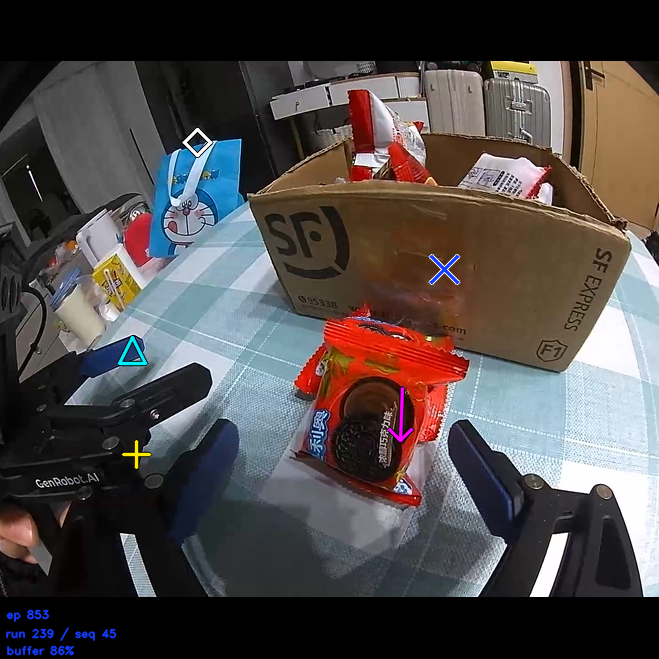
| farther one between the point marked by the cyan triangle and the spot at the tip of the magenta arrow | The point marked by the cyan triangle. |
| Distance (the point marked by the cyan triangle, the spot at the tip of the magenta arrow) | 22 cm. |
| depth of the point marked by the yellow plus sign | 8 cm. |
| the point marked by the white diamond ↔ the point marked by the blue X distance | 273 cm. |
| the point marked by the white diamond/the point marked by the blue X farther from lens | The point marked by the white diamond. |
